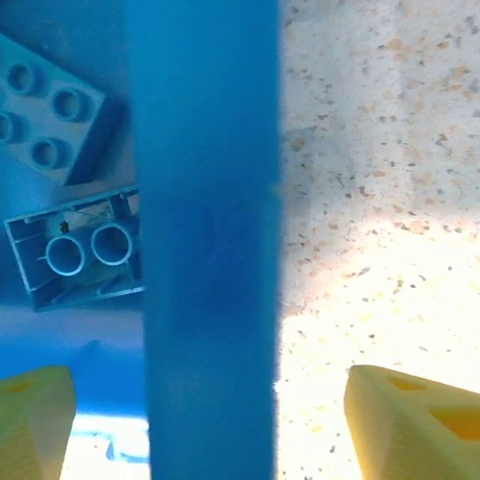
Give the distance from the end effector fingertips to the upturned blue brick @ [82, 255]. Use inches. Roughly 2.7 inches
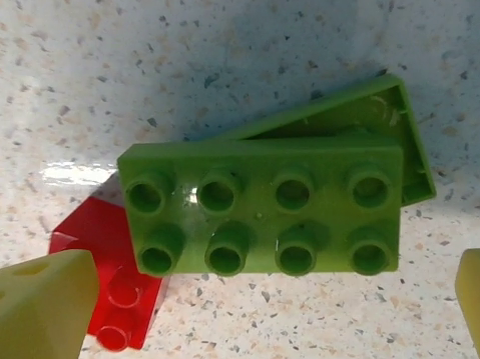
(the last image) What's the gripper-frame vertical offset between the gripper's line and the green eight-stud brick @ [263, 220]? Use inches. 0.5 inches up
